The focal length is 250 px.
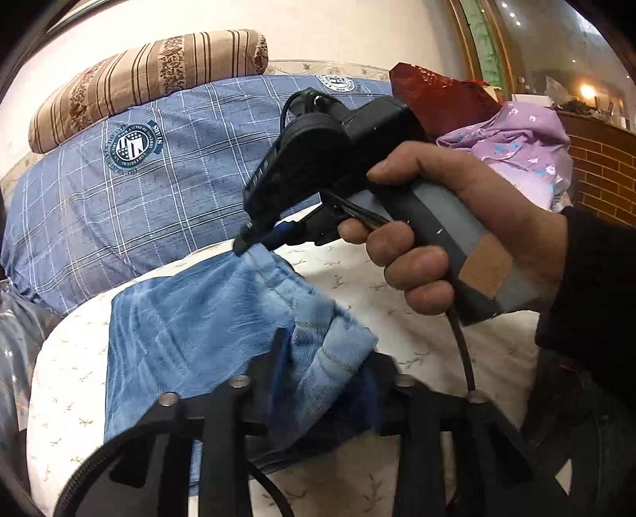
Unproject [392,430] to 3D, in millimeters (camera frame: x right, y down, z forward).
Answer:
(25, 55, 66)

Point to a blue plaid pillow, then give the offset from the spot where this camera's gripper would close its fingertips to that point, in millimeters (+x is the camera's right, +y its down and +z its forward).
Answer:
[139, 199], offset (-444, -203, 344)

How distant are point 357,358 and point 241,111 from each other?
63.8cm

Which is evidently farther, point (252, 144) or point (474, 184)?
point (252, 144)

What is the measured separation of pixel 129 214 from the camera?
1.542 ft

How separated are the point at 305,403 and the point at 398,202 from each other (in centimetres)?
11.4

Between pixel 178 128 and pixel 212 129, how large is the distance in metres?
0.10

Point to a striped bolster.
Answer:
[151,76]

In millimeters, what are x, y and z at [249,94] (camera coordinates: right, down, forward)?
(-188, -470, 528)

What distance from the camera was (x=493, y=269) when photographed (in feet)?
0.32

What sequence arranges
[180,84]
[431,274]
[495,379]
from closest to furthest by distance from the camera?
[431,274] → [495,379] → [180,84]

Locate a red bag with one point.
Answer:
(433, 96)

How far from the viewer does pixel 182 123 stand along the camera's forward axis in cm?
48.8

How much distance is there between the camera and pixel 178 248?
1.640 ft

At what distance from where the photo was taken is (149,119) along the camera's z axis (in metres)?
0.46

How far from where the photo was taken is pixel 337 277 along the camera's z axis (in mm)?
294

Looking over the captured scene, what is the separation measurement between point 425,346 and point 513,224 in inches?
5.51

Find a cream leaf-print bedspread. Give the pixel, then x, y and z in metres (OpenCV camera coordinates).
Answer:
(419, 339), at (0.090, 0.065, 0.202)

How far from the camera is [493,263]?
3.81 inches

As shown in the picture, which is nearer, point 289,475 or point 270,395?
point 270,395

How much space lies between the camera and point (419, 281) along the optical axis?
0.370ft
